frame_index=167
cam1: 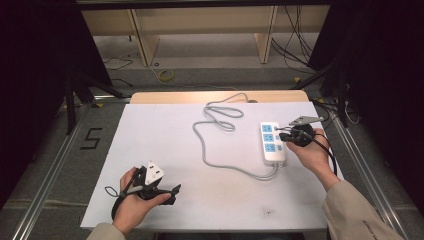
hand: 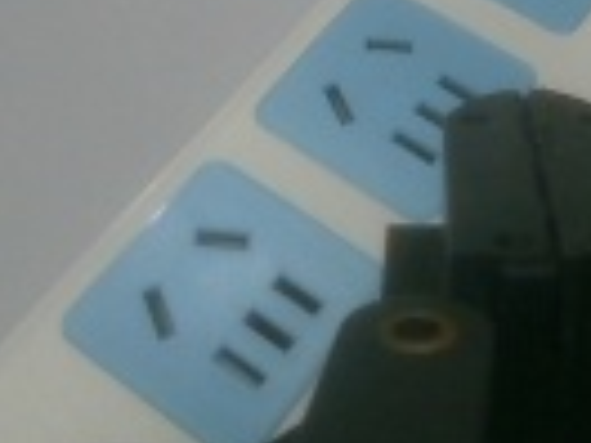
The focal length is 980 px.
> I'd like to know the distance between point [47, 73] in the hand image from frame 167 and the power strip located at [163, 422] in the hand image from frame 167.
about 88 millimetres
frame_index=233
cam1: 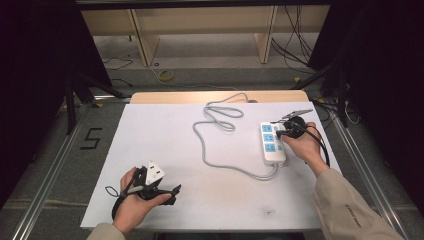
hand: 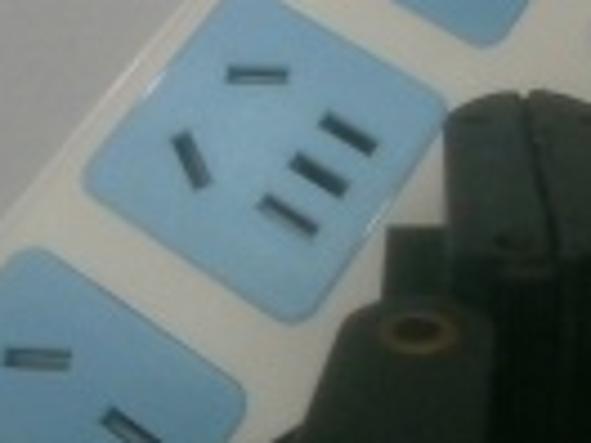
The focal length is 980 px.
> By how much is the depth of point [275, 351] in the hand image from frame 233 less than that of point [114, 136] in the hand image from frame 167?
77 millimetres
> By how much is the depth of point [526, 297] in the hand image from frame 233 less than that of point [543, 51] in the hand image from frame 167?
80 millimetres
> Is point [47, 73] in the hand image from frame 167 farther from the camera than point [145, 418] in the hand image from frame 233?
yes
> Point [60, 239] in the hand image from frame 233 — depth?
about 120 millimetres
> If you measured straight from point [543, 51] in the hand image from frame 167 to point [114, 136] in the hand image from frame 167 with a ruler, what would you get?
about 83 millimetres
